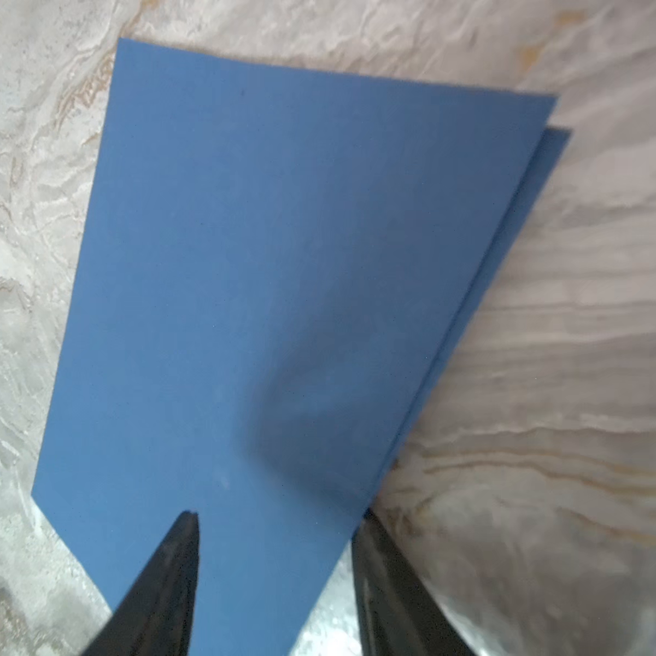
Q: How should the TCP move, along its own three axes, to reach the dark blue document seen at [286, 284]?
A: Right: 0.001 m, up: 0.050 m, forward: 0.036 m
